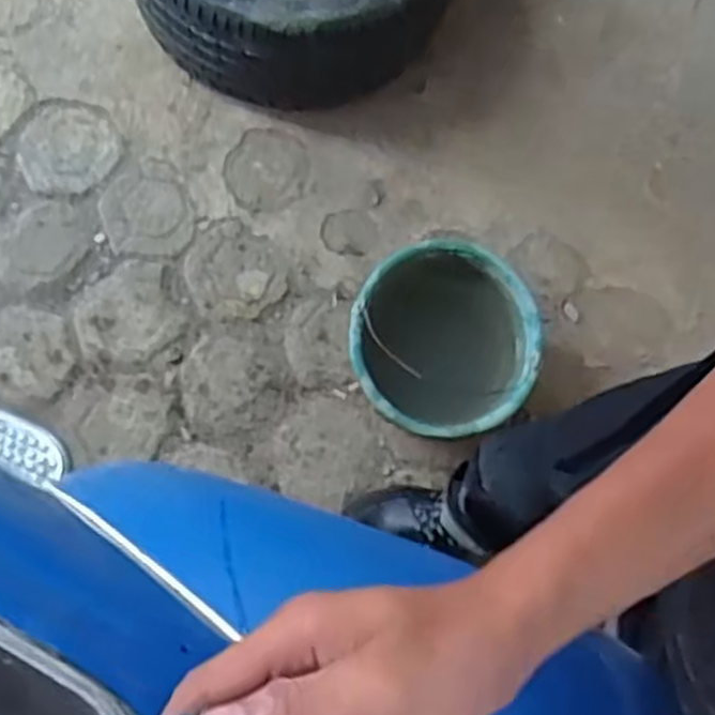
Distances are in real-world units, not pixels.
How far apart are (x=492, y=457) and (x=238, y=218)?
700 millimetres

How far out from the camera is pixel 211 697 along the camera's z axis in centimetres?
29.2

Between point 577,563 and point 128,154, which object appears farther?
point 128,154

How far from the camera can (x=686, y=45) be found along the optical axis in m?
1.602

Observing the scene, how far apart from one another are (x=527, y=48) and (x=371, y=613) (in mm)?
1466

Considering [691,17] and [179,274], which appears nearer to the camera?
[179,274]

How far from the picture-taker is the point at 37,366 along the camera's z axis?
1352 mm

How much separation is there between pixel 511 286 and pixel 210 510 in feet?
2.289

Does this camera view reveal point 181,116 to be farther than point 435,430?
Yes

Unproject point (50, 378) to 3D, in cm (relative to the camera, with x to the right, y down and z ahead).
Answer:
(-50.7, 3.3, 135.1)

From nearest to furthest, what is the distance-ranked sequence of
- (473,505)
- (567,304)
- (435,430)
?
(473,505) < (435,430) < (567,304)

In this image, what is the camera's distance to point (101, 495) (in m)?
0.802

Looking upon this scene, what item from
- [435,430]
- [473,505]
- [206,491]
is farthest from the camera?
[435,430]

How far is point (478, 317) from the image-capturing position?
1.245m

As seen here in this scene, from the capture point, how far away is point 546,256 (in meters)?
1.512

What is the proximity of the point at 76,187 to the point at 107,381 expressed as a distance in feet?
1.176

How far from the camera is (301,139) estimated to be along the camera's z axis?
5.019 feet

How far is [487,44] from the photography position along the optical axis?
156.5 cm

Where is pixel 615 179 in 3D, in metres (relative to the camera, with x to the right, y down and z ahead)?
(0.491, -0.344, 1.602)

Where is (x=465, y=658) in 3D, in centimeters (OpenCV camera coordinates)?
(3.7, 10.5, 30.6)

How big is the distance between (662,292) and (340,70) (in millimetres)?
692

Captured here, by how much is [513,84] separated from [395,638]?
56.72 inches

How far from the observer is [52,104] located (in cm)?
147.9
